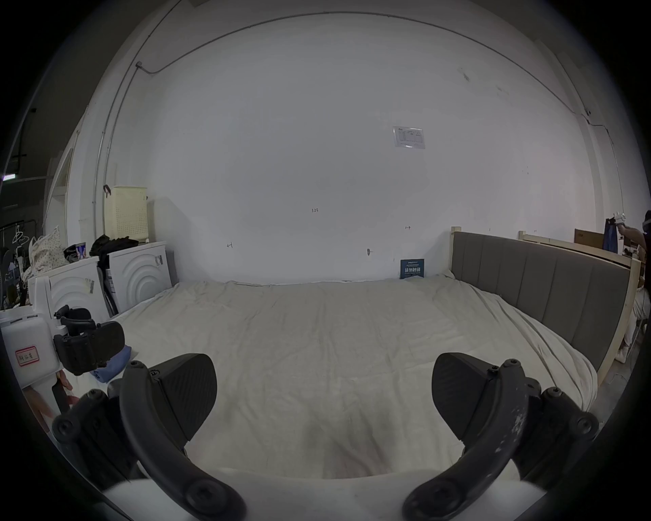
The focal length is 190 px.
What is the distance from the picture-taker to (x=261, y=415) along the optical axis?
0.997ft

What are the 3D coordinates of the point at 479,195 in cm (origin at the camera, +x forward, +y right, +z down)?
(109.5, 116.2, -49.8)

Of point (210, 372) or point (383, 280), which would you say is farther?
point (383, 280)

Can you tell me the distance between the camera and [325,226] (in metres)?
1.219

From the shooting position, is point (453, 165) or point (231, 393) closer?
point (231, 393)

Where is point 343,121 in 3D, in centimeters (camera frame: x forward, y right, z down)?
(107.2, 12.0, -93.9)

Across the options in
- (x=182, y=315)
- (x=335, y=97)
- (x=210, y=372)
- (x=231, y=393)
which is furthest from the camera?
(x=335, y=97)

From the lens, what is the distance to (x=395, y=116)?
1039 mm

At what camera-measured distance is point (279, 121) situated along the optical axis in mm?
1086

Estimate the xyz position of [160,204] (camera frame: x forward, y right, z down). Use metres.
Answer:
(1.253, -1.467, -0.502)

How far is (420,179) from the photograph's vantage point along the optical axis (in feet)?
3.679

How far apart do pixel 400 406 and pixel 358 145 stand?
1326 mm

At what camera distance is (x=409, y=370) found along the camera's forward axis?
41.5 cm

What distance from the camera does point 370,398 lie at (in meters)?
0.349

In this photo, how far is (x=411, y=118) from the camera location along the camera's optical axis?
40.56 inches

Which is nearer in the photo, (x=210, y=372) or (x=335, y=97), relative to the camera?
(x=210, y=372)

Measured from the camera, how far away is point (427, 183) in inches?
44.20

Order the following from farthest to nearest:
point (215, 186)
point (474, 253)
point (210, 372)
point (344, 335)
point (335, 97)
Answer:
point (215, 186)
point (335, 97)
point (474, 253)
point (344, 335)
point (210, 372)

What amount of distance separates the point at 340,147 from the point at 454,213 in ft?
3.009

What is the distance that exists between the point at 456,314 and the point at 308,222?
0.978 m

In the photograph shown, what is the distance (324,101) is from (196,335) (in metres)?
1.536

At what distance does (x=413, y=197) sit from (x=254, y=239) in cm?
111.5

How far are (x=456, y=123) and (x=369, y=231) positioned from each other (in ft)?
3.763
